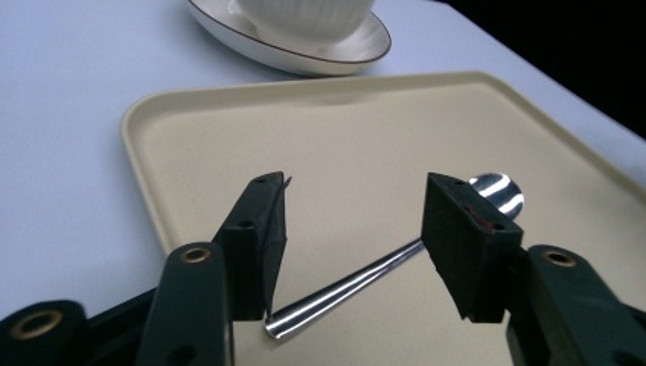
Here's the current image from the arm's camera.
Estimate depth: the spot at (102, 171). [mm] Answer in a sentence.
In camera coordinates, the spot at (102, 171) has a depth of 155 millimeters.
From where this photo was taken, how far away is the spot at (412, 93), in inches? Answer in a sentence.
The spot at (412, 93) lies at roughly 11.9 inches from the camera.
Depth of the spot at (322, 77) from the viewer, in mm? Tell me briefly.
The spot at (322, 77) is at a depth of 262 millimeters.
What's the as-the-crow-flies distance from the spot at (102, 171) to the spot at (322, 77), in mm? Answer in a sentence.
The direct distance between the spot at (102, 171) and the spot at (322, 77) works out to 168 millimeters.
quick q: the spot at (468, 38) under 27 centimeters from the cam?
no
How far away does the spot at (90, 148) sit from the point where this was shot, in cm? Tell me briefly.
The depth of the spot at (90, 148) is 16.2 centimeters.
